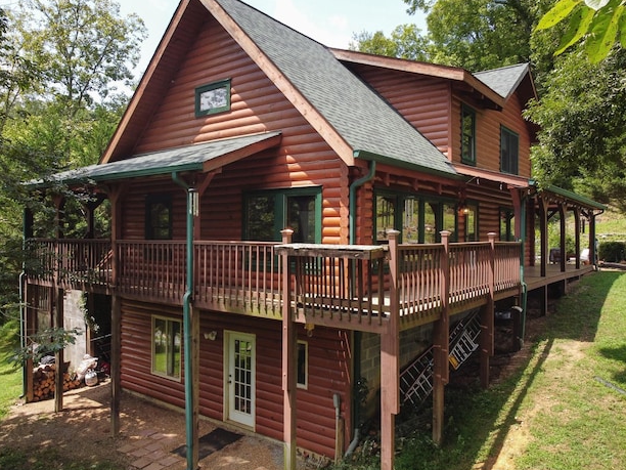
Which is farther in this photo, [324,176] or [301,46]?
[301,46]

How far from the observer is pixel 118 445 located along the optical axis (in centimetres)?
1029

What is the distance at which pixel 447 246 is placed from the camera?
25.3 ft

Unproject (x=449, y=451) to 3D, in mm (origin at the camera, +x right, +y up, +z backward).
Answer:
(2524, -3988, -8003)

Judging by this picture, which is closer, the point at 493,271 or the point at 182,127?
the point at 493,271

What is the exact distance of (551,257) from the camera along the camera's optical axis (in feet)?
79.9

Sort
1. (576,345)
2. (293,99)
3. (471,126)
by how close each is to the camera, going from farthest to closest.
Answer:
(471,126) → (576,345) → (293,99)

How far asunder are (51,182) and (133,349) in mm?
5803

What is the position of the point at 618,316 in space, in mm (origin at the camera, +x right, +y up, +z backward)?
(9424, -2525, -13323)

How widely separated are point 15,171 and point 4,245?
77.7 inches

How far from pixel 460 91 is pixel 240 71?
647cm

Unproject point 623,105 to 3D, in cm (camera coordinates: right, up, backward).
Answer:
(743, 309, -1034)

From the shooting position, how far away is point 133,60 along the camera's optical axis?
33.0m

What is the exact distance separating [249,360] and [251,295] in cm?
335

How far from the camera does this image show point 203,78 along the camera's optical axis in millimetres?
12026

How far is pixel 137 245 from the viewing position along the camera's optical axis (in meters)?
10.2

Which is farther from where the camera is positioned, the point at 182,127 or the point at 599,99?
the point at 182,127

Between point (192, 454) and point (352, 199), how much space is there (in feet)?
20.0

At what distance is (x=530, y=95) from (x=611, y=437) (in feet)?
46.3

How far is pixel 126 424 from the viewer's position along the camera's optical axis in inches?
453

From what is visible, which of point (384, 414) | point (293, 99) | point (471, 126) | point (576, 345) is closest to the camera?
point (384, 414)

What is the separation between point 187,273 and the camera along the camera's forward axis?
9.07 meters

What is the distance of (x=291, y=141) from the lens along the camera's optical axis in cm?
986
